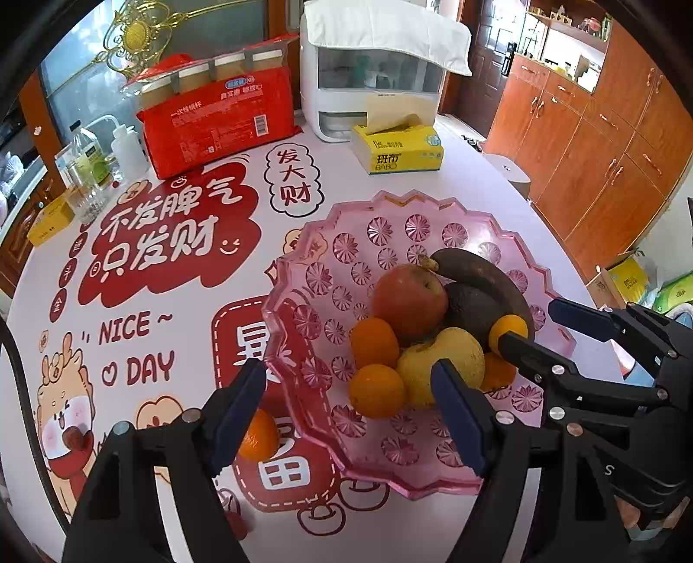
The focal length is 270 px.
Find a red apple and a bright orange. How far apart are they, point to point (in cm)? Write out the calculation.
Red apple: pixel (410, 298), depth ≈ 20.9 cm
Bright orange: pixel (260, 440), depth ≈ 16.6 cm
Difference across the image ≈ 15.3 cm
Depth difference = 20.9 − 16.6 = 4.3 cm
Total distance = √(difference across the image² + depth difference²) = √(15.3² + 4.3²) = 15.9 cm
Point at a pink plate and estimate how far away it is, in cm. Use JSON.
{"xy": [318, 298], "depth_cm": 22.7}
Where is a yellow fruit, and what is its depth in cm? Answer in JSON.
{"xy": [376, 388], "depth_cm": 16.8}
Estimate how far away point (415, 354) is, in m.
0.19
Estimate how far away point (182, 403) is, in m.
0.20
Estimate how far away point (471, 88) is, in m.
1.99
